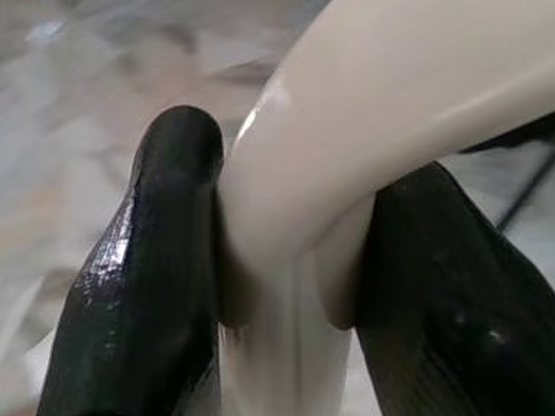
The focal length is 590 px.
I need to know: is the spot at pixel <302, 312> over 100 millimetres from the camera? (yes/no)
no
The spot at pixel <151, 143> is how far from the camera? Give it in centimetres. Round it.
about 9 centimetres
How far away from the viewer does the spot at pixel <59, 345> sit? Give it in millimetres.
about 66 millimetres
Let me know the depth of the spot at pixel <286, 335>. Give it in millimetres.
about 82 millimetres
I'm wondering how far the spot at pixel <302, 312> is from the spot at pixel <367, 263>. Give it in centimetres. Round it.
about 1 centimetre
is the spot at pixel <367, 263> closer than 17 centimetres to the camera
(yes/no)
yes
